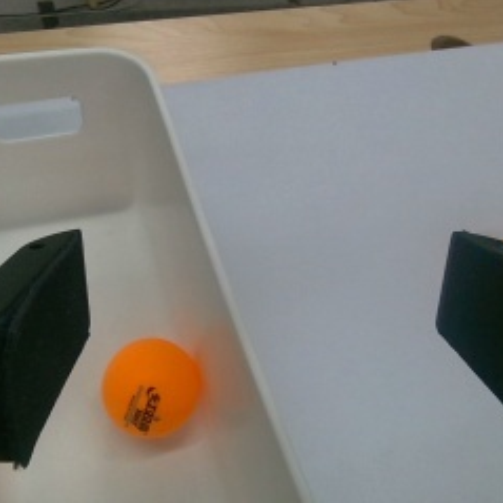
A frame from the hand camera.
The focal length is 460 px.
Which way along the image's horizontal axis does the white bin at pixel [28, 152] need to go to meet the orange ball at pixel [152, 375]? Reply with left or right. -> right
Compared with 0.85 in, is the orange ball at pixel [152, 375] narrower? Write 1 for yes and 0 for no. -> 0
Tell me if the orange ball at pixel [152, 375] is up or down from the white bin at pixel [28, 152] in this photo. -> down
